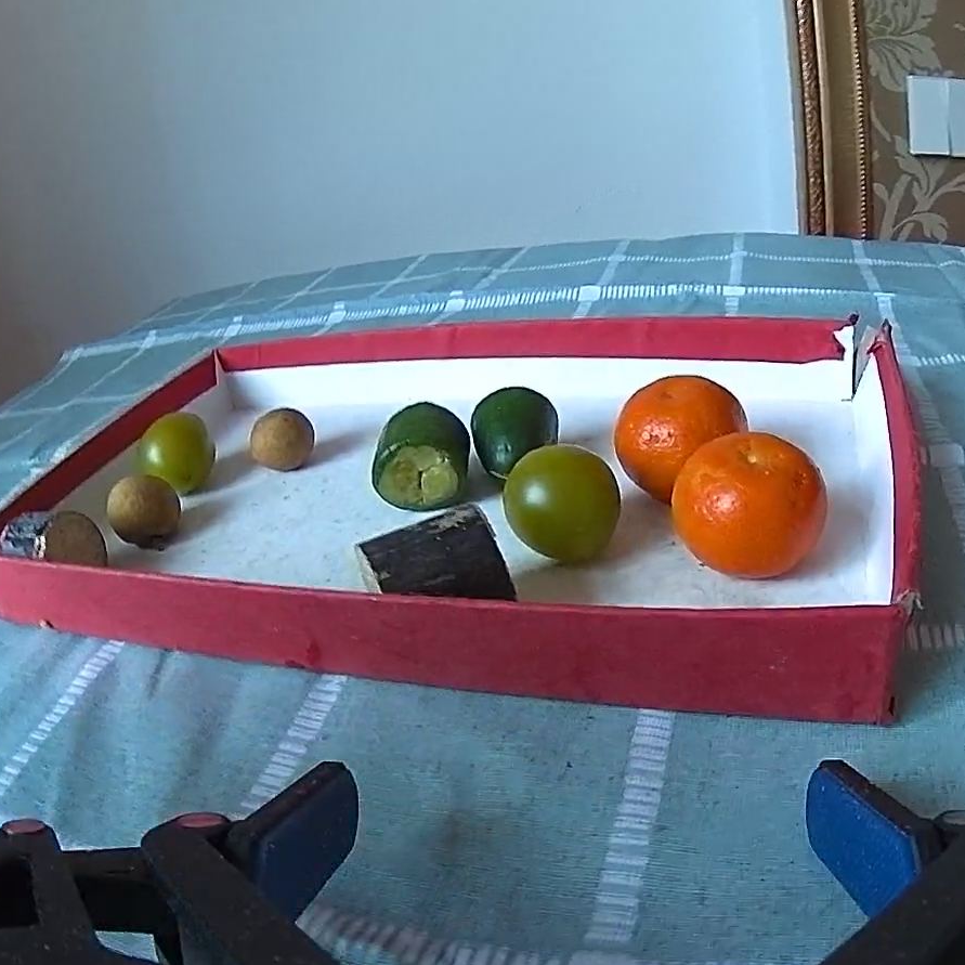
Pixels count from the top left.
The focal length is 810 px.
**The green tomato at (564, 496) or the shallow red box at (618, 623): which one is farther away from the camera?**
the green tomato

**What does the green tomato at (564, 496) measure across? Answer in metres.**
0.035 m

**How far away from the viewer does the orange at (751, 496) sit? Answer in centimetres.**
21.6 cm

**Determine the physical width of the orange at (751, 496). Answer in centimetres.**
4.4 cm

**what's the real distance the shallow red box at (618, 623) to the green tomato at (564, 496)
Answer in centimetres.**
6.9 cm

